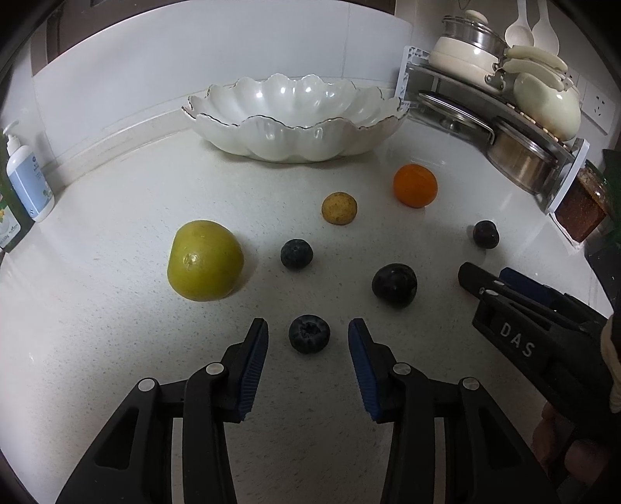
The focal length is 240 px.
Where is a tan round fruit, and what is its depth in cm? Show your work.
Pixel: (339, 209)
Opposite edges: (321, 208), (357, 208)
Apparent size = 357 - 321 = 36 px
Actual size: about 2.8 cm
Depth = focal length * actual size / apparent size = 240 * 2.8 / 36 = 18.7 cm
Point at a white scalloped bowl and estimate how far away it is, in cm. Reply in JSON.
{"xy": [259, 111], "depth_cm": 32.8}
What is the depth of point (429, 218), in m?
0.21
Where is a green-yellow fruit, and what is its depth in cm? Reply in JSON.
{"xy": [205, 263], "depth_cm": 11.6}
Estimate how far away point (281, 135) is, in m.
0.18
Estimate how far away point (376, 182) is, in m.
0.24
